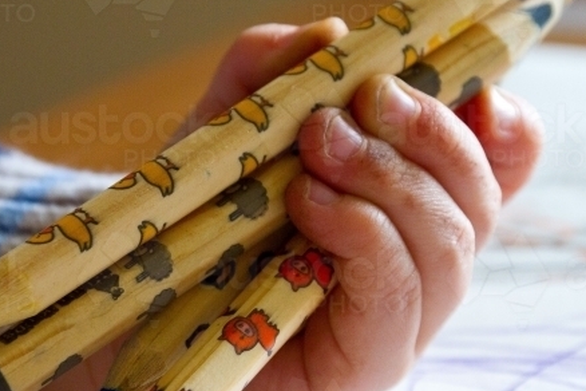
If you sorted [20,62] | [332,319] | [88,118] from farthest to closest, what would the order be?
[20,62], [88,118], [332,319]

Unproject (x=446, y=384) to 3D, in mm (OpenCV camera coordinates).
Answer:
(45, 55, 366)

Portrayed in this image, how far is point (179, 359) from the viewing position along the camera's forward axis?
0.85ft

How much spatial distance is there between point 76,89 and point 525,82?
0.78 m

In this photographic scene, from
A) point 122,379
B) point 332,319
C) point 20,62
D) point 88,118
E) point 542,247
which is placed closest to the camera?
point 122,379

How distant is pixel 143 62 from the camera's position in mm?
1373

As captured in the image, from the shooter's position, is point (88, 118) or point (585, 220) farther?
point (88, 118)

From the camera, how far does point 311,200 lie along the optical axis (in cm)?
29

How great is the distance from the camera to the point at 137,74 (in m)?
0.69

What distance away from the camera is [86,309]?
0.25 m

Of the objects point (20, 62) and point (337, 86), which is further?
point (20, 62)

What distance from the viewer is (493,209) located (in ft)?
1.09

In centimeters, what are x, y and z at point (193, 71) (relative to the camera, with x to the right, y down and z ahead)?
(-5, -7, 67)

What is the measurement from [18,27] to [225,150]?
1.08 metres

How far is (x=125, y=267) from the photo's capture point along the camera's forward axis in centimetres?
26

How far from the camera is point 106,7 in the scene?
1.34m

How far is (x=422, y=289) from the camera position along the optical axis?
32 centimetres

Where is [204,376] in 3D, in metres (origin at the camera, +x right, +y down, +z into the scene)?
(-0.02, 0.04, 0.25)

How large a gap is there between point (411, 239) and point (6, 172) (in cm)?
12

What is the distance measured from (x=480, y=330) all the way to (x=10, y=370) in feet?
0.65

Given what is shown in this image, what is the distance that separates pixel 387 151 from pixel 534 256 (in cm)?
17

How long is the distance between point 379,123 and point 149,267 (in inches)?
2.8

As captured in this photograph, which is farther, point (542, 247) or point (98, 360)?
point (542, 247)
